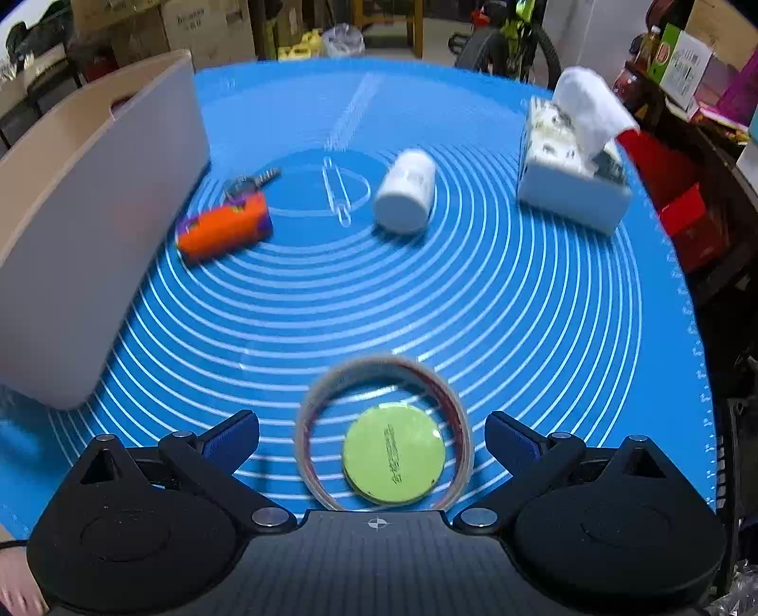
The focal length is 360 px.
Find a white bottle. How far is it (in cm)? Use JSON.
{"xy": [407, 191], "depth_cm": 21.2}
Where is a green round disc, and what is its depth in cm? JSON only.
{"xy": [393, 459], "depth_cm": 15.5}
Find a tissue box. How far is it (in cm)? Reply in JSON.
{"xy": [570, 176], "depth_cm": 21.8}
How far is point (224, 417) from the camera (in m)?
0.180
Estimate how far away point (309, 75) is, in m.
0.396
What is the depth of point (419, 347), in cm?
20.0
